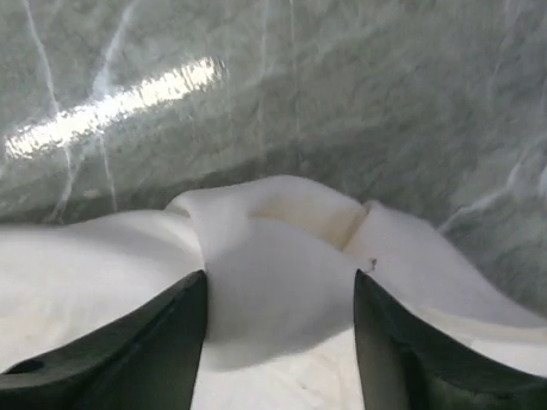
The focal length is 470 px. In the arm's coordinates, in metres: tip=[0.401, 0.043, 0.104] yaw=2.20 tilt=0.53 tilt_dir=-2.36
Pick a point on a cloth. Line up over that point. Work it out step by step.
Cloth: pixel (1, 294)
Spot straight below the gripper: (303, 199)
Gap right in the image ≈ -0.158 m
Gap up in the image ≈ -0.050 m
Image right, in the arm's axes = (cos(yaw), sin(yaw)) = (cos(2.20), sin(2.20)) = (-0.589, 0.808)
Image up, in the arm's axes = (-sin(yaw), cos(yaw)) = (-0.808, -0.589)
Move = gap right · image right + gap up · image up = -0.158 · (-0.589, 0.808) + (-0.050) · (-0.808, -0.589) = (0.133, -0.098) m
Target = tip + move = (0.401, 0.043) + (0.133, -0.098) = (0.534, -0.055) m
Length of the move = √(0.133² + (-0.098)²) = 0.165 m
Lined up before moving (within 0.02 m)? 0.165 ≥ 0.02, so no
